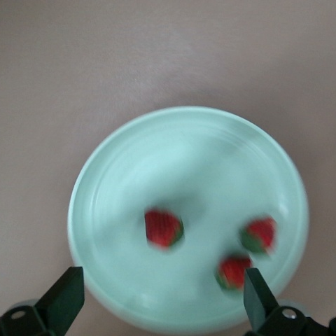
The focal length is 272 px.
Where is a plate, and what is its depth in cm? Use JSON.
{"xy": [166, 155], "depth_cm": 23.1}
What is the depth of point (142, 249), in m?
0.245
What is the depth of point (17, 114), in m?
0.224
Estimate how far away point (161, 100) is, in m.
0.229
